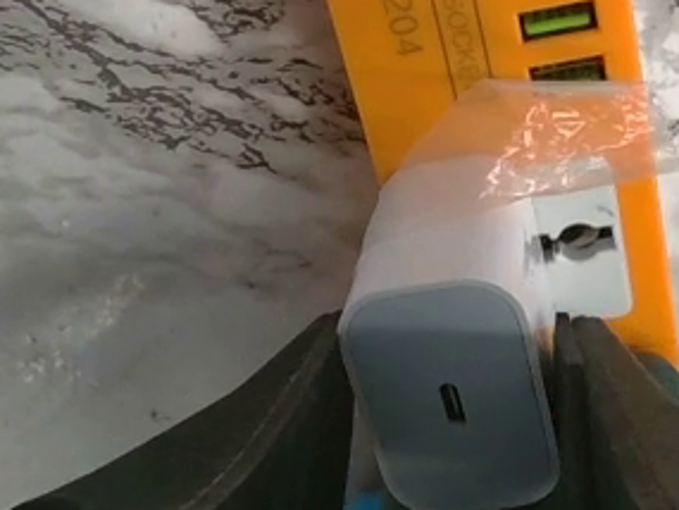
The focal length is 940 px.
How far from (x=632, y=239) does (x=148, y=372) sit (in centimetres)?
9.3

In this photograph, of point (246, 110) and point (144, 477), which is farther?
point (246, 110)

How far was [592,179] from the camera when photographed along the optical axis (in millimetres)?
148

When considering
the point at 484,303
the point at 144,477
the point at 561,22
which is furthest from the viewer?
the point at 561,22

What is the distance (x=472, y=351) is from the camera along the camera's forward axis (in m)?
0.129

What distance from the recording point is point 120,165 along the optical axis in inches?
6.60

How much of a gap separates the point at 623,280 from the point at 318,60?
7.1 cm

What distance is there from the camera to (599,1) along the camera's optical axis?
149 mm

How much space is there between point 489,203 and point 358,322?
0.028 m

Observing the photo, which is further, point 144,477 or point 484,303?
point 484,303

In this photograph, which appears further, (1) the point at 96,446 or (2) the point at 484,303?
(1) the point at 96,446

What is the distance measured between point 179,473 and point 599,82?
9.9 cm

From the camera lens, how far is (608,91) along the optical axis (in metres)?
0.152

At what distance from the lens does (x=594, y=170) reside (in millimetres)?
147

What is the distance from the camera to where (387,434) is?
0.139 m

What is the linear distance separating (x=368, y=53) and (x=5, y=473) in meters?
0.095

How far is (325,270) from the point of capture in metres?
0.195

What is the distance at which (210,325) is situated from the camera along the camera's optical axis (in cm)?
18.5

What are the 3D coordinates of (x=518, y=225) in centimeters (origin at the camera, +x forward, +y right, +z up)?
(14.0, 2.7, 0.5)

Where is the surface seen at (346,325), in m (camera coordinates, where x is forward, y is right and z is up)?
(0.132, 0.001, -0.010)

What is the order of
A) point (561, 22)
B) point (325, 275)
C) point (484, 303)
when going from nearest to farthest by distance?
point (484, 303) → point (561, 22) → point (325, 275)

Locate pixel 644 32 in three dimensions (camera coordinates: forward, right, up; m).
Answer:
(0.223, 0.076, 0.056)

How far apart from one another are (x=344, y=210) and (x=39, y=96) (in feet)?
0.203
